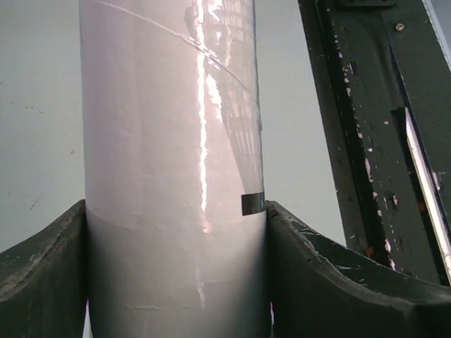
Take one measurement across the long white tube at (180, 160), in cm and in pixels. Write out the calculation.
Physical span ≈ 5.3 cm
Endpoints: (85, 164), (259, 158)
Span in pixels = √((259 − 85)² + (164 − 158)²) = 174 px
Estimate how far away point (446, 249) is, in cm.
34.7
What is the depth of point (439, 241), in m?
0.351
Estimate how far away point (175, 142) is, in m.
0.107
